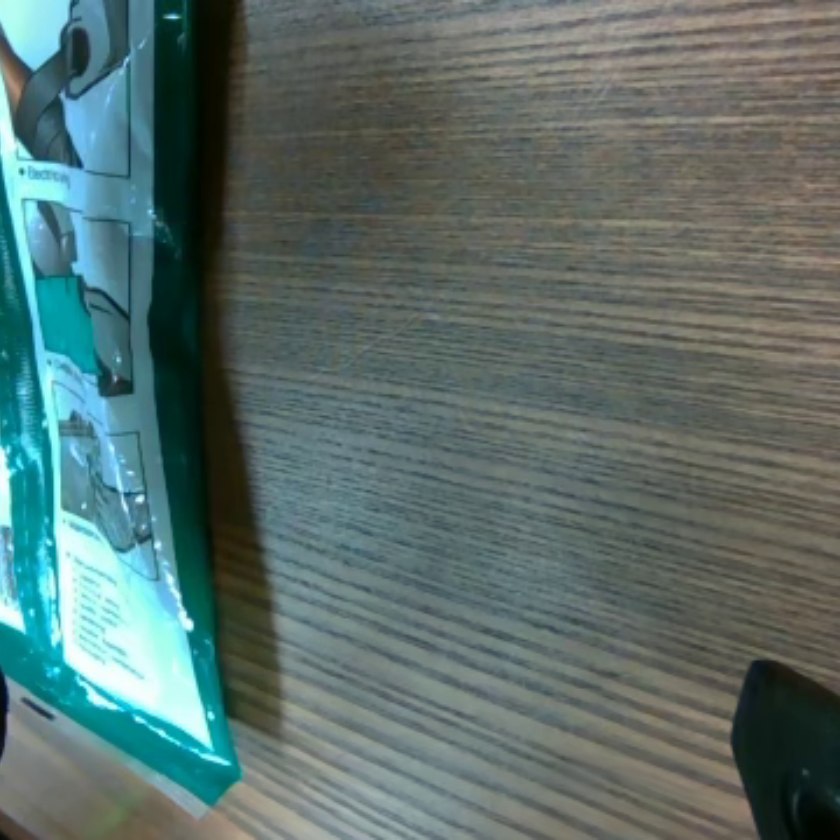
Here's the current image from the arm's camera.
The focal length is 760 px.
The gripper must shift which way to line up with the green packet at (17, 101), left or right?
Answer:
left
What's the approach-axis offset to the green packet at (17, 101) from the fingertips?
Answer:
0.109 meters
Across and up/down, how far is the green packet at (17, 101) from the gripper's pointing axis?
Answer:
0.079 meters left and 0.066 meters up
